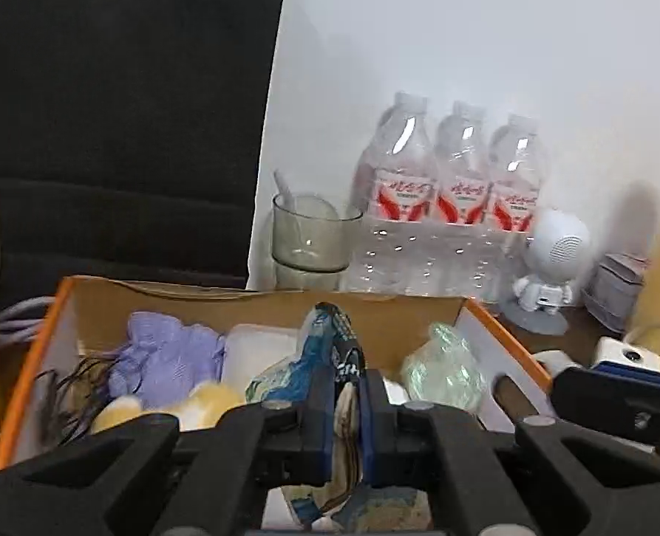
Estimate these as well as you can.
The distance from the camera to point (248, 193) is 16.7 inches.
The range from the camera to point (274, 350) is 15.6 inches.
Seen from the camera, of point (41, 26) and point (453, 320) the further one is point (453, 320).
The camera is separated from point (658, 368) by 17.8 inches.
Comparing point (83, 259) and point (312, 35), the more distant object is point (312, 35).
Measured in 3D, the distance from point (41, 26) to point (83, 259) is 7.6 inches.
